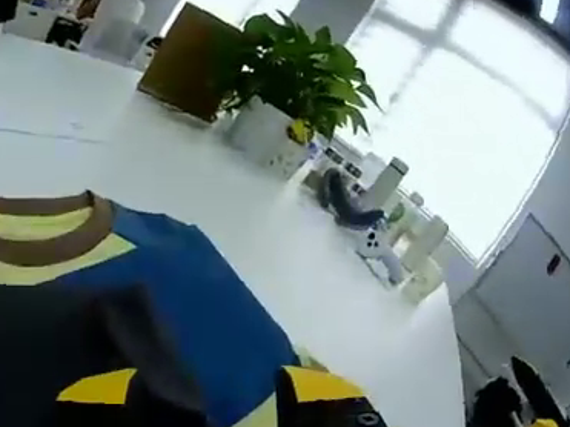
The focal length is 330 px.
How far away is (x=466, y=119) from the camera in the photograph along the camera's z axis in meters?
1.959

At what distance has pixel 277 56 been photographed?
64.9 cm

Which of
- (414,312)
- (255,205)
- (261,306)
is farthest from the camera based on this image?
(414,312)

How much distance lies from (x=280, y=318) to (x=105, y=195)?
187 mm

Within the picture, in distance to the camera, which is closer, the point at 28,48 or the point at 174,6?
the point at 28,48

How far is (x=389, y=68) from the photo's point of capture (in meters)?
2.218

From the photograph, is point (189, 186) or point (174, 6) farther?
point (174, 6)

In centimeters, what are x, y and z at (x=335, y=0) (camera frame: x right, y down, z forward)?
(53.8, -181.6, 234.3)

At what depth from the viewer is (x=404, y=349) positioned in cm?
39.4

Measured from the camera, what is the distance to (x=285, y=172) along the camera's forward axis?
76.3cm

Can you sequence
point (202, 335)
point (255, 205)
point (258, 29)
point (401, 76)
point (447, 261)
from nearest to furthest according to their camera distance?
1. point (202, 335)
2. point (255, 205)
3. point (258, 29)
4. point (447, 261)
5. point (401, 76)

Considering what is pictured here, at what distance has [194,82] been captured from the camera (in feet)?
2.394

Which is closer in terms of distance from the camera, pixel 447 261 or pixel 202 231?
pixel 202 231

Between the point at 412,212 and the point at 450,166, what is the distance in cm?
156.8

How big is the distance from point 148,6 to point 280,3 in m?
2.217

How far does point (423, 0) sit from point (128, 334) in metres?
2.897

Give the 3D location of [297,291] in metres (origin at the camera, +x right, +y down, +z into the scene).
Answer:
(0.014, 0.081, 0.334)

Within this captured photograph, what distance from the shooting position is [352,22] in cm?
228.1

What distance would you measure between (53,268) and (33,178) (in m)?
0.104

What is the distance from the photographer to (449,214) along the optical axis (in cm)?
202.8

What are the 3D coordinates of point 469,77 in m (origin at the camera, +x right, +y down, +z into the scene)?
(1.394, -0.968, 1.927)

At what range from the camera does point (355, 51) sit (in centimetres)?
233.2

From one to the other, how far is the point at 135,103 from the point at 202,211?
36.1 centimetres
